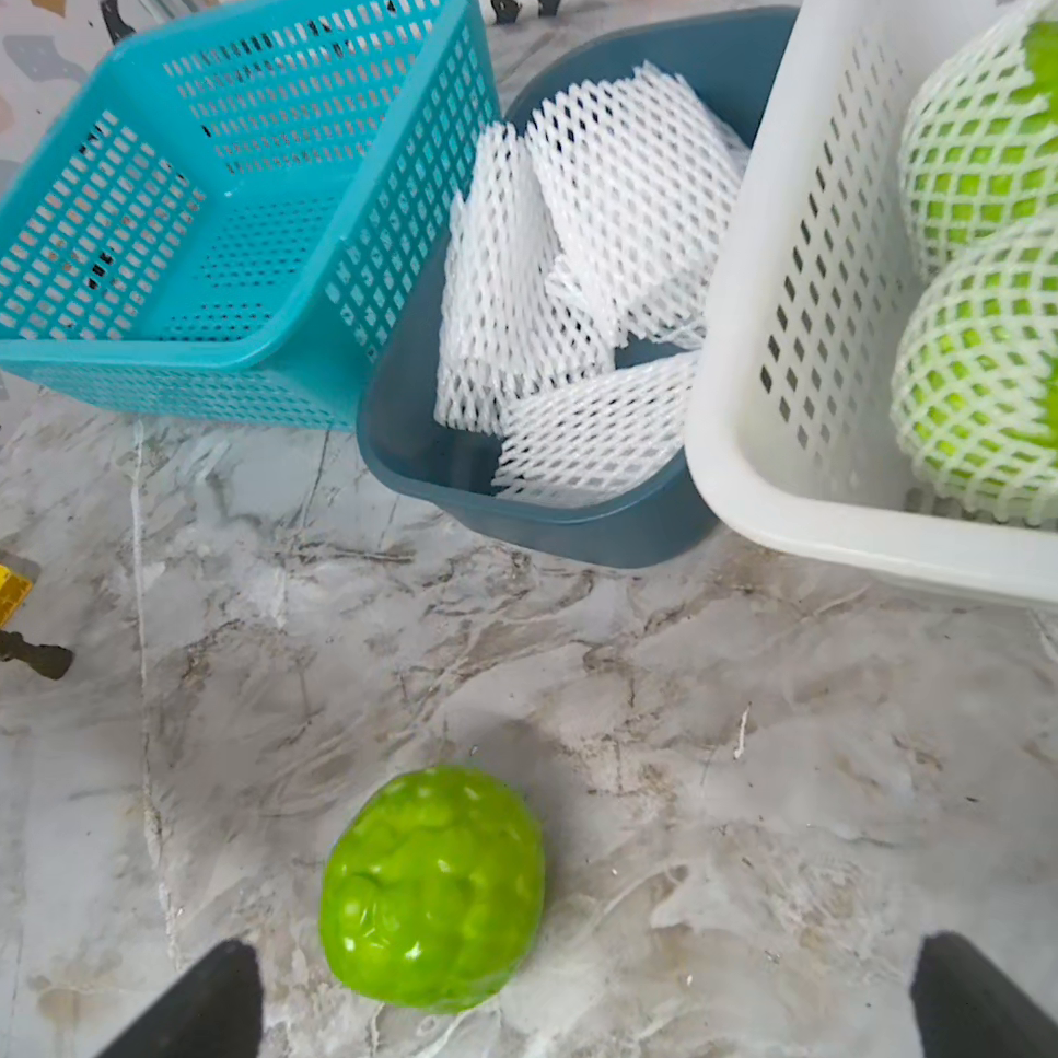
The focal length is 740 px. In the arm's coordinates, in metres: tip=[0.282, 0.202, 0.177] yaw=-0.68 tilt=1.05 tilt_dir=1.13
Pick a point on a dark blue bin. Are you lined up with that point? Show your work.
Dark blue bin: at (666, 531)
Where the gripper would land if lowered straight down: (798, 1008)
Error right in the image ≈ -0.022 m
Error up in the image ≈ 0.142 m
Image right, in the arm's axes = (cos(yaw), sin(yaw)) = (cos(-0.68), sin(-0.68)) = (0.778, -0.629)
Image up, in the arm's axes = (-sin(yaw), cos(yaw)) = (0.629, 0.778)
Move = error right · image right + error up · image up = -0.022 · (0.778, -0.629) + 0.142 · (0.629, 0.778) = (0.072, 0.124) m
Goal = tip + move = (0.282, 0.202) + (0.072, 0.124) = (0.354, 0.326) m
Length of the move = √(0.072² + 0.124²) = 0.143 m
Lined up (within 0.02 m)? 0.143 ≥ 0.02, so no
